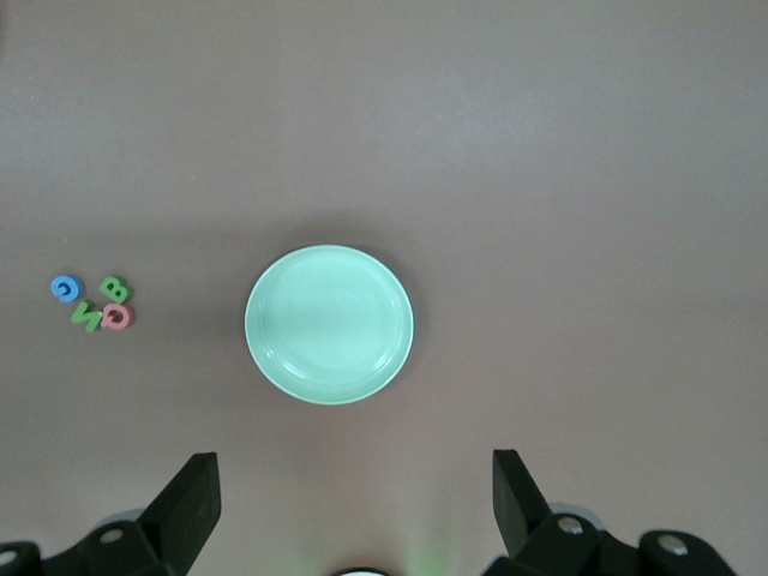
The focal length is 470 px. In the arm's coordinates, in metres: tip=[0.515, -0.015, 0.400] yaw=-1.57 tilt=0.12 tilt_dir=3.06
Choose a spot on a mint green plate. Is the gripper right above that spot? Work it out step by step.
Mint green plate: pixel (329, 315)
Where the gripper would land: (376, 264)
Gap right in the picture ≈ -0.059 m
Gap up in the picture ≈ -0.066 m
Picture right, in the arm's axes = (cos(yaw), sin(yaw)) = (cos(-1.57), sin(-1.57)) = (0.001, -1.000)
Picture up, in the arm's axes = (-sin(yaw), cos(yaw)) = (1.000, 0.001)
Move = gap right × picture right + gap up × picture up = -0.059 × (0.001, -1.000) + (-0.066) × (1.000, 0.001) = (-0.066, 0.059) m
New position = tip + move = (0.515, -0.015) + (-0.066, 0.059) = (0.449, 0.044) m
Distance to move = √((-0.066)² + 0.059²) = 0.089 m
Lined up (within 0.02 m)? 0.089 ≥ 0.02, so no
